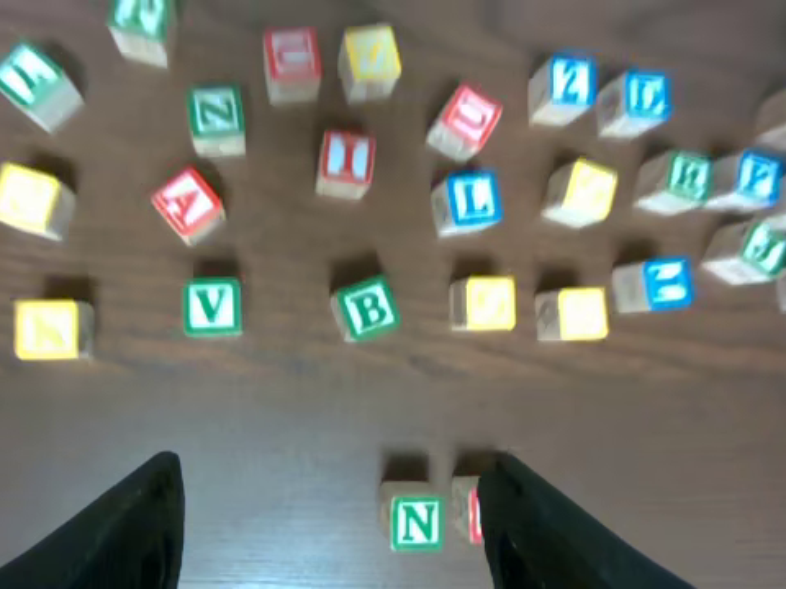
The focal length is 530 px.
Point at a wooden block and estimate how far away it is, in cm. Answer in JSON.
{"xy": [53, 321], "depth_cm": 28.0}
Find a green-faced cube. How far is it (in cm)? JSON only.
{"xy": [27, 76], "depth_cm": 28.9}
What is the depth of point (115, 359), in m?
0.311
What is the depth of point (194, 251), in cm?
32.3
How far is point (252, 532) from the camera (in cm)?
31.4
